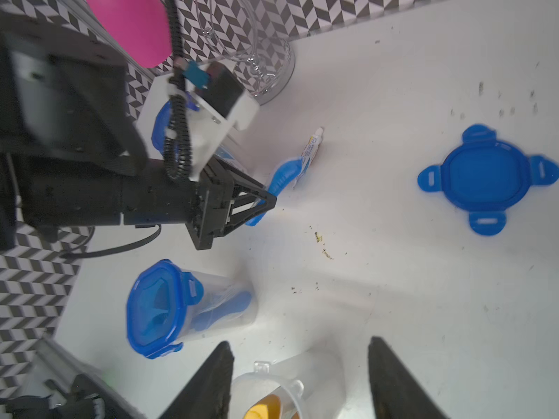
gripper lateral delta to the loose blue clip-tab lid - Right 0.221 metres.
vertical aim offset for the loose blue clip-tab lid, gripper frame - Up 0.010 metres.
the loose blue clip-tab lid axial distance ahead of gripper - 0.195 metres.
